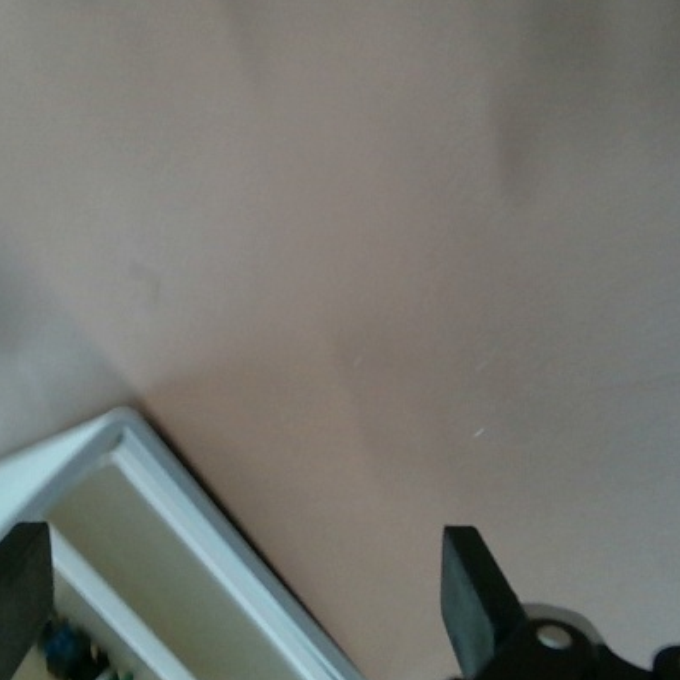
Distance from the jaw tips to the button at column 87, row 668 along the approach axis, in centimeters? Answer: 27.1 centimeters
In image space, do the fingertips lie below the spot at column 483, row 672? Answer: no
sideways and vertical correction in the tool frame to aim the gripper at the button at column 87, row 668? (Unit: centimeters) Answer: left by 12.9 centimeters, down by 20.9 centimeters
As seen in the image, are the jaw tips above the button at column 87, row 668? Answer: yes
